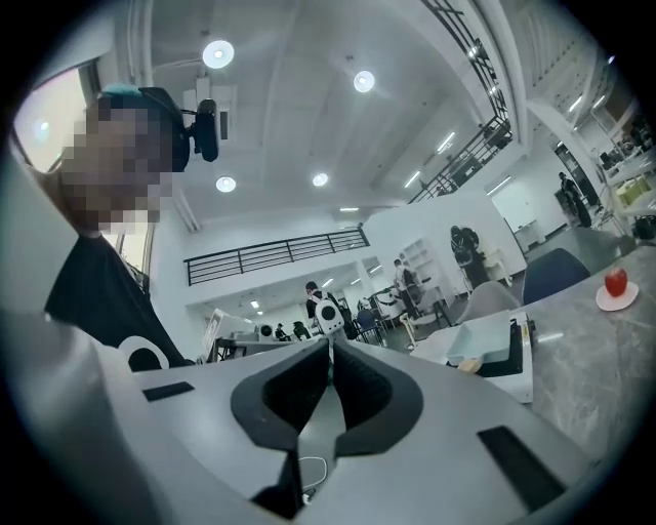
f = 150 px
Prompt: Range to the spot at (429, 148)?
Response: It's roughly 5.528 m from the lens.

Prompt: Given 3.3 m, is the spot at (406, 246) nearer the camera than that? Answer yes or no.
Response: No

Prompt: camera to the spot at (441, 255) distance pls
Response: Estimated at 3.449 m.

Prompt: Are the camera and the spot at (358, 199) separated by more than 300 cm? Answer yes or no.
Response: Yes

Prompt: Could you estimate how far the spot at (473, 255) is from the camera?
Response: Depth: 2.353 m.

